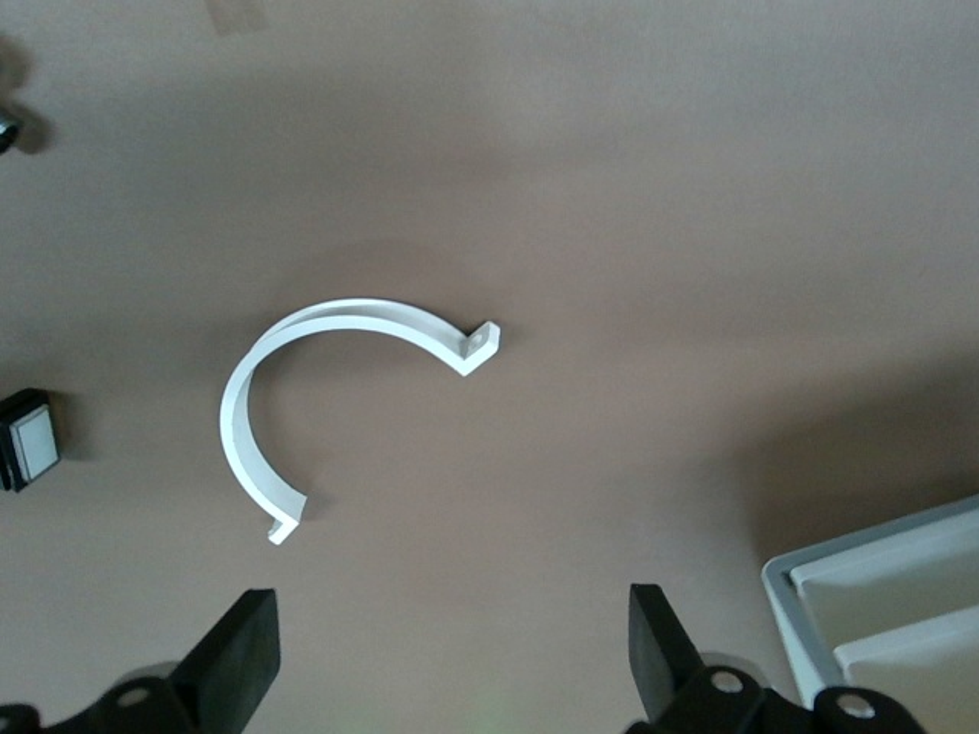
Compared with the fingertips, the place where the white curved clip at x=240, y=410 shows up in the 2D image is higher.
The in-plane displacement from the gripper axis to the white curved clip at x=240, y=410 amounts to 13.5 cm left and 2.6 cm up.
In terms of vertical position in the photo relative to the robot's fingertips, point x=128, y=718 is further down.
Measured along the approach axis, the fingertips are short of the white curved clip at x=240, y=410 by 17.6 cm.
